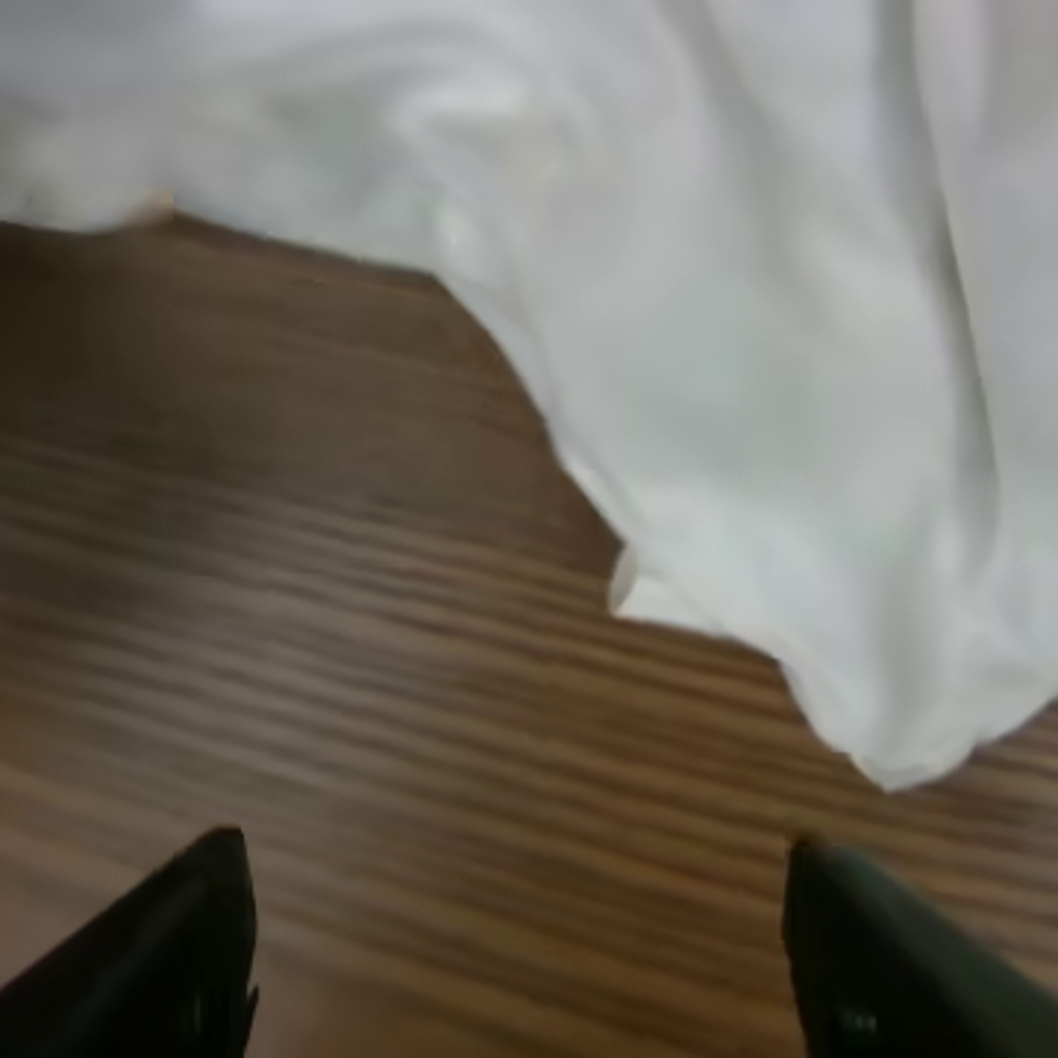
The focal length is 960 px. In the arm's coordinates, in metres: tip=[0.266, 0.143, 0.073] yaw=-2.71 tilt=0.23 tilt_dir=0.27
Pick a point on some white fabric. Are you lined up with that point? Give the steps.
White fabric: at (971, 289)
Going straight down, the gripper lands at: (650, 548)
Offset right in the image ≈ 0.046 m
Offset up in the image ≈ 0.047 m
Image right, in the arm's axes = (cos(yaw), sin(yaw)) = (cos(-2.71), sin(-2.71)) = (-0.908, -0.418)
Image up, in the arm's axes = (-sin(yaw), cos(yaw)) = (0.418, -0.908)
Move = offset right * image right + offset up * image up = 0.046 * (-0.908, -0.418) + 0.047 * (0.418, -0.908) = (-0.022, -0.062) m
Target = tip + move = (0.266, 0.143) + (-0.022, -0.062) = (0.244, 0.081) m
Length of the move = sqrt((-0.022)^2 + (-0.062)^2) = 0.066 m
Lined up (within 0.02 m)? 0.066 >= 0.02, so no
